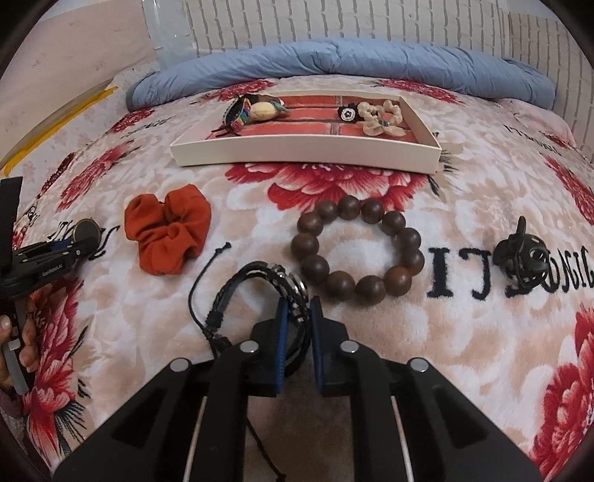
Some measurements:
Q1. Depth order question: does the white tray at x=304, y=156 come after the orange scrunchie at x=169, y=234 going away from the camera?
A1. yes

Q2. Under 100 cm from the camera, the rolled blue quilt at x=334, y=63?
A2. yes

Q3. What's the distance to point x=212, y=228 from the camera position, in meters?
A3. around 0.19 m

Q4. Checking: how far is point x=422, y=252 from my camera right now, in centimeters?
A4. around 16 cm

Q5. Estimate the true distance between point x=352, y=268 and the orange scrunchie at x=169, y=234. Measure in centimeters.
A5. around 14 cm

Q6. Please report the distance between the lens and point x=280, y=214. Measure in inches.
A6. around 8 in

